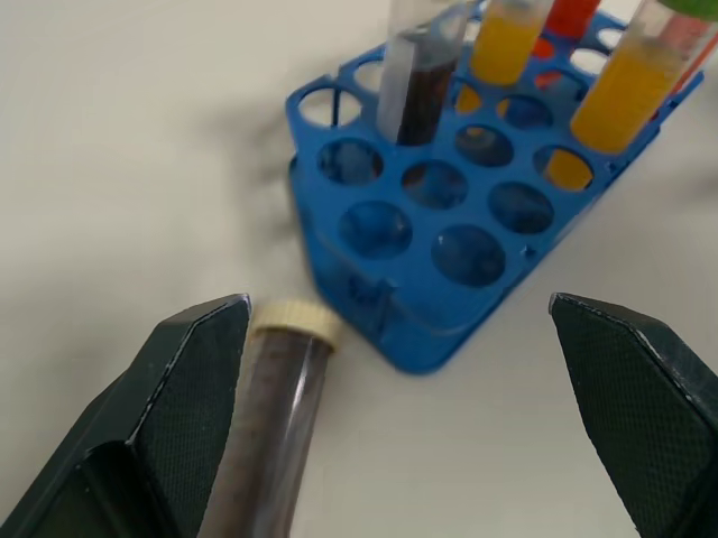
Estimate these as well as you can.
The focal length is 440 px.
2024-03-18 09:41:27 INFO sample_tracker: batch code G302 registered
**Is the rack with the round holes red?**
No, it's blue.

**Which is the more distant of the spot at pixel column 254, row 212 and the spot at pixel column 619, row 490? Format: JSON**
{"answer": "spot at pixel column 254, row 212"}

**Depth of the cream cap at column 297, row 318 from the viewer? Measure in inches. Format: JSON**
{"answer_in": 6}

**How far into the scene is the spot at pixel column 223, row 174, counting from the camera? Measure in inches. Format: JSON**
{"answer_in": 9}

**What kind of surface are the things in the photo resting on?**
They are on a plain, pale, off-white surface.

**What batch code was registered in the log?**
The batch code registered was G302.

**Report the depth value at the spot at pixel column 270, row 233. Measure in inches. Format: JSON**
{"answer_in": 9}

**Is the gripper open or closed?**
The gripper is open.

